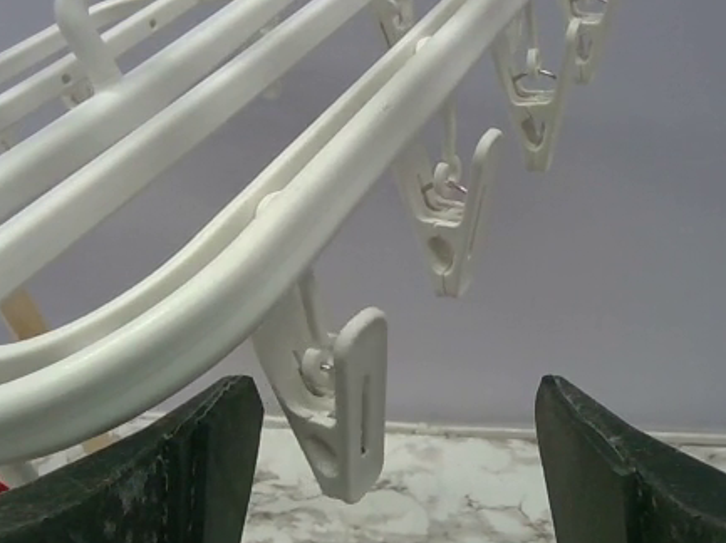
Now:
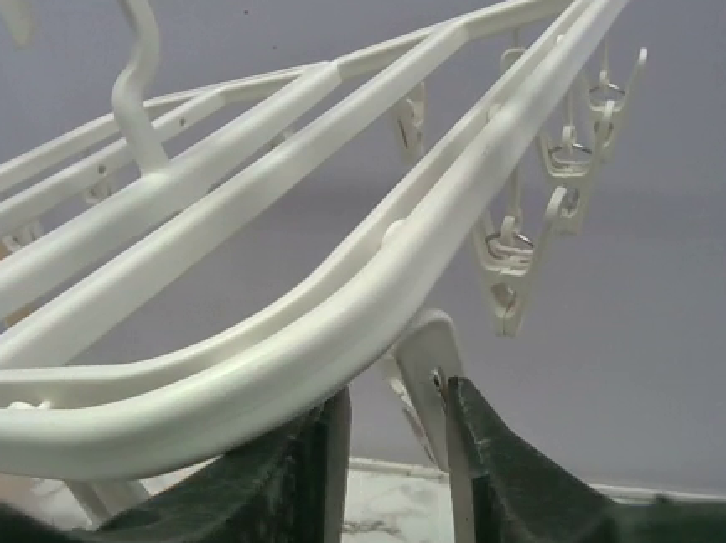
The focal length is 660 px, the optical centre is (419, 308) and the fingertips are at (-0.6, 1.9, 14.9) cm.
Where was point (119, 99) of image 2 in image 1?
[61, 9]
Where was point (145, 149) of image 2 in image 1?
[96, 64]
